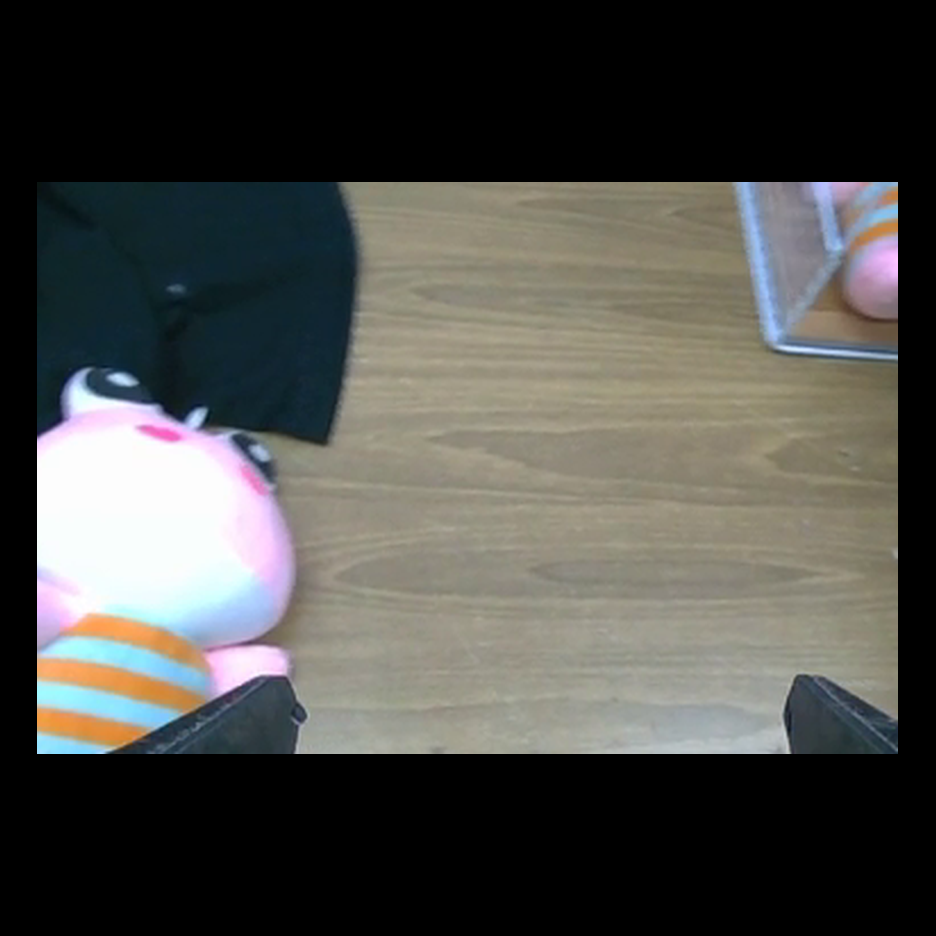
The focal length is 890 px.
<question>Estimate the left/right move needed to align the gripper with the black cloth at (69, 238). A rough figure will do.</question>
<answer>left by 24 centimetres</answer>
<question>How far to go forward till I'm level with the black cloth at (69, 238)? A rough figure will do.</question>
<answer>33 centimetres</answer>
